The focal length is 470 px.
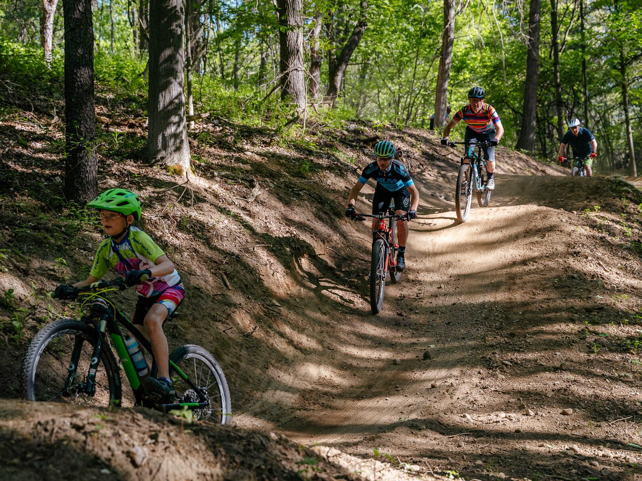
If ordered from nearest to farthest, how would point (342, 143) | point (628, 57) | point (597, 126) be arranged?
point (342, 143), point (628, 57), point (597, 126)

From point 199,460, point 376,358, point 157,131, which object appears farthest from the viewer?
point 157,131

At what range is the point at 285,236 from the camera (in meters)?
8.49

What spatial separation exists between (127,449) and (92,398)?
1.72 m

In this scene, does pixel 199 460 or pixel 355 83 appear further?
pixel 355 83

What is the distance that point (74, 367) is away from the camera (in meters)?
3.50

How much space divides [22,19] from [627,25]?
70.8ft

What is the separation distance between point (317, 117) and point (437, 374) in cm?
945

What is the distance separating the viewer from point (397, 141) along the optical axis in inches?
607

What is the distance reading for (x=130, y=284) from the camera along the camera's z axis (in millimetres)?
3505

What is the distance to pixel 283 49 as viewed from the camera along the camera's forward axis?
40.9ft

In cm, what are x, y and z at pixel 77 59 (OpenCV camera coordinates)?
(-318, -236, 626)

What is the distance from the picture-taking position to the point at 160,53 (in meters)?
8.20

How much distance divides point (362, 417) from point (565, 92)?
31.3 meters

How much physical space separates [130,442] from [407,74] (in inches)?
1487

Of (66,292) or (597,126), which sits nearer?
(66,292)

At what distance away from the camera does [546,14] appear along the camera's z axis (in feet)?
96.7

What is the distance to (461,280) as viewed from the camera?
29.7 feet

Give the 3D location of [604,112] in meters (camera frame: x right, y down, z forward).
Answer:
(20.09, -9.09, 33.17)

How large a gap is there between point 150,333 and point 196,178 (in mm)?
5158

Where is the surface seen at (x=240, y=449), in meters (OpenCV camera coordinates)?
(-0.51, 1.32, 3.01)

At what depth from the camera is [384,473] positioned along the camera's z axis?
11.4 feet

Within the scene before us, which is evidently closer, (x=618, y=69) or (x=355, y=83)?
(x=618, y=69)
